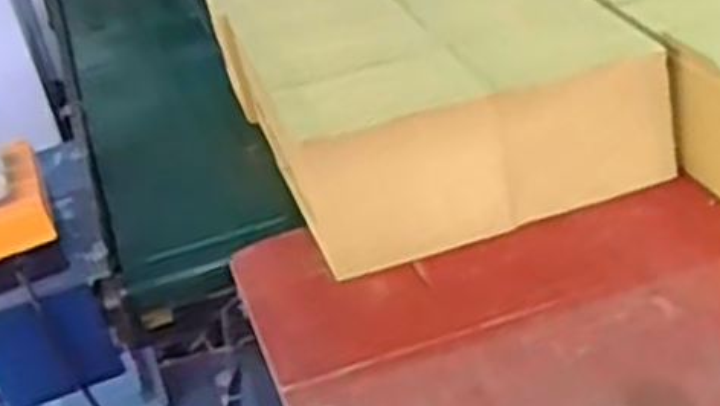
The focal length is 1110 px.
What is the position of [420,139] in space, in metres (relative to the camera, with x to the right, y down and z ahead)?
(0.050, -0.052, 0.925)

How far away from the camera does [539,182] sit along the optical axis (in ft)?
3.14

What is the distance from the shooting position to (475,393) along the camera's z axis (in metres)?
0.77

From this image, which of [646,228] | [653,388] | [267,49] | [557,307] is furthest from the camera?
[267,49]

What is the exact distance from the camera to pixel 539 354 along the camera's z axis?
0.78 meters

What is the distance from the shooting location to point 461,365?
0.79 metres

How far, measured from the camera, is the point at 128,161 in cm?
119.8

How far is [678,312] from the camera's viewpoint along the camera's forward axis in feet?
2.62

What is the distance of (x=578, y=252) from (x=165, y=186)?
0.51 metres

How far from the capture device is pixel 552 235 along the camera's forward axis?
924 millimetres

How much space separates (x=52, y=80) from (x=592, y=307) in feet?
3.48

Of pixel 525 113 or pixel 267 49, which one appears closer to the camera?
pixel 525 113

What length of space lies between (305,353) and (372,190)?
0.15m

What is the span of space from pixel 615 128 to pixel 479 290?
20.0 cm

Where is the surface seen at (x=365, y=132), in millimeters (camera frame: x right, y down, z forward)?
(5, -57, 908)

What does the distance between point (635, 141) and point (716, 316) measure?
21.7 cm

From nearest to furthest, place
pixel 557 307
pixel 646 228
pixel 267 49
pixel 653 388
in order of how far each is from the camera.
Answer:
pixel 653 388
pixel 557 307
pixel 646 228
pixel 267 49

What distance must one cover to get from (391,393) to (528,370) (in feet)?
0.33

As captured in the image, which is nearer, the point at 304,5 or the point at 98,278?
the point at 98,278

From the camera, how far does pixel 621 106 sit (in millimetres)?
940

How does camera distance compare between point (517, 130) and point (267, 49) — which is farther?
point (267, 49)

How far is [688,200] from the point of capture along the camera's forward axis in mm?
943

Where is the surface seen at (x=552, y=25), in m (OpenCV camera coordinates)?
(0.171, -0.158, 0.983)
